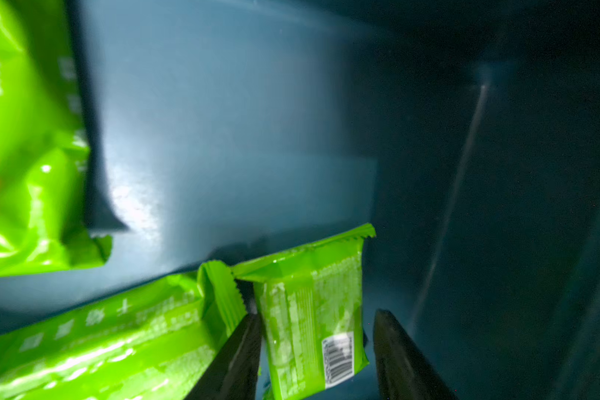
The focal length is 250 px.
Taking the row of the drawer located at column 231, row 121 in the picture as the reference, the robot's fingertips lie below it.
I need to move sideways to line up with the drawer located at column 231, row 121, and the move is 2.8 cm to the left.
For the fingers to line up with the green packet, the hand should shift 0.4 cm to the left.
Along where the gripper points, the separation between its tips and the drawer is 2.0 cm.
